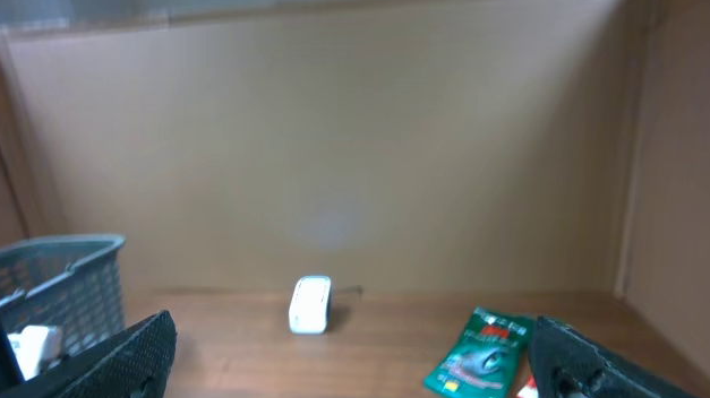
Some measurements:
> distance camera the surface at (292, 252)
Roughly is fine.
106 cm.
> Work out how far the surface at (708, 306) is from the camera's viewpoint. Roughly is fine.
67 cm.
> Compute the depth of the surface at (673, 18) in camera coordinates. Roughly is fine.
74 cm.
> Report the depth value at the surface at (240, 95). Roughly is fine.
95 cm.
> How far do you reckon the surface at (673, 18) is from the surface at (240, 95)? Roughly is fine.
97 cm.
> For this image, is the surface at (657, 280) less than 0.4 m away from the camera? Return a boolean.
False
